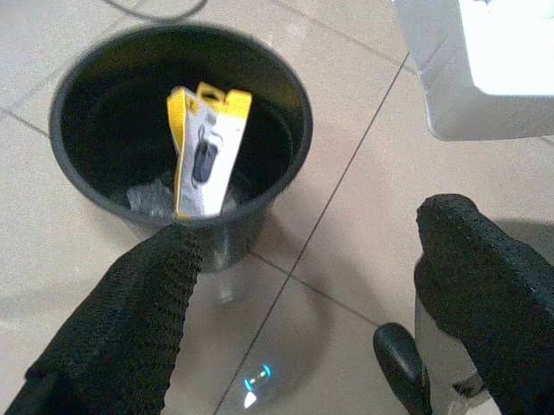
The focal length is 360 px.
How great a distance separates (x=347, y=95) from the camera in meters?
0.754

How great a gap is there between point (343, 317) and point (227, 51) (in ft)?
1.426

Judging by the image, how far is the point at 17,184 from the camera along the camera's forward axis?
58.8cm

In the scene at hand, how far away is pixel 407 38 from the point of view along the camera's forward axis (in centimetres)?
17.2

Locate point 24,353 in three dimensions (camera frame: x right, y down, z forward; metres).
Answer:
(-0.350, 0.202, 0.502)

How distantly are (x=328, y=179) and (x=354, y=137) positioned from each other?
0.366 ft

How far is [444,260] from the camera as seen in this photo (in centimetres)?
8.8

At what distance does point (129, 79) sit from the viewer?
1.402 ft

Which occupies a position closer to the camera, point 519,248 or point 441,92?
point 519,248

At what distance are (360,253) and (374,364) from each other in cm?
18.1

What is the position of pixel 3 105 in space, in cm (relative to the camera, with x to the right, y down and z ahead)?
(-47.9, -17.8, 63.4)

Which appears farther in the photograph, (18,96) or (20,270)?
(18,96)

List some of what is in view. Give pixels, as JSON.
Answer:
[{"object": "bin", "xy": [110, 129]}]

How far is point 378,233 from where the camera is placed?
0.649 meters

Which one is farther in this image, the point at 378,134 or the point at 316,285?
the point at 378,134

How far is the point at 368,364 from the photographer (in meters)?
0.565

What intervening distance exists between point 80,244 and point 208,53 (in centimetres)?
35.4

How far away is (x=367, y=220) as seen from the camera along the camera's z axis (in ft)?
2.151
